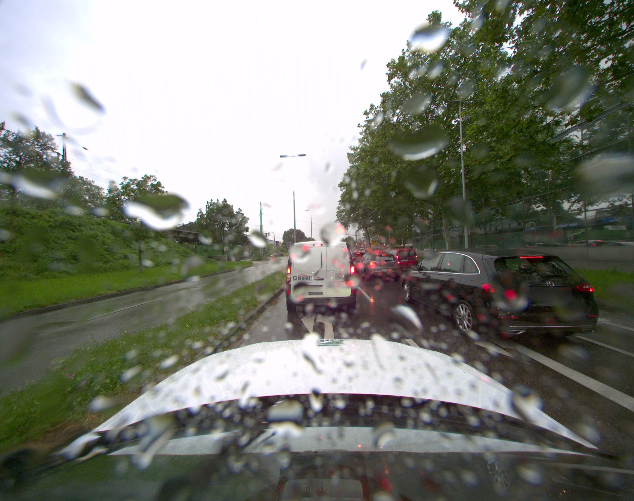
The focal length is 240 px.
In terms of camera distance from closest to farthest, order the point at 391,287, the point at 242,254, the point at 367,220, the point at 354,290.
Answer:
1. the point at 354,290
2. the point at 391,287
3. the point at 367,220
4. the point at 242,254

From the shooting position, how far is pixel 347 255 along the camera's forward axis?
5638mm

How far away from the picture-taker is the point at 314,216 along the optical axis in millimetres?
5644

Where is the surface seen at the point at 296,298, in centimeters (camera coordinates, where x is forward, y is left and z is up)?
(551, 58, -112)

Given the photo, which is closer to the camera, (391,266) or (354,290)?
(354,290)

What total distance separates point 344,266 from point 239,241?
28961mm

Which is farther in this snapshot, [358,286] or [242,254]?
[242,254]

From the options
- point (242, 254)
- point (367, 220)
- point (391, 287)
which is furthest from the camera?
point (242, 254)

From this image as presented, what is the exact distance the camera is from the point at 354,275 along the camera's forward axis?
5711 mm

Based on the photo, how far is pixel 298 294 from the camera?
5.59 metres

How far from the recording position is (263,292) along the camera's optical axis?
24.9 feet

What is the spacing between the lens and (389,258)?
11399 mm

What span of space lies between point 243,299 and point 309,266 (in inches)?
92.7

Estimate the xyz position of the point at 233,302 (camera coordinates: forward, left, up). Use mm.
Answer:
(5881, 2184, -1303)

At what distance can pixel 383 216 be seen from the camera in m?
33.5

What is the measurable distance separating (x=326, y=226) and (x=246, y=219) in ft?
97.2

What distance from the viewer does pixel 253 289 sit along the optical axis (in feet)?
27.7

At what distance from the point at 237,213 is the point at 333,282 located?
2931 cm

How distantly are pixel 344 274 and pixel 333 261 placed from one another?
1.28ft

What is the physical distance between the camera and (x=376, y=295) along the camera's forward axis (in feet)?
37.1

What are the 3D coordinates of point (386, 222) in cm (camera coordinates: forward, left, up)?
(2911, -803, 323)

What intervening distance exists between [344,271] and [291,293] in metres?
1.34

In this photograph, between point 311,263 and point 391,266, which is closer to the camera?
point 311,263
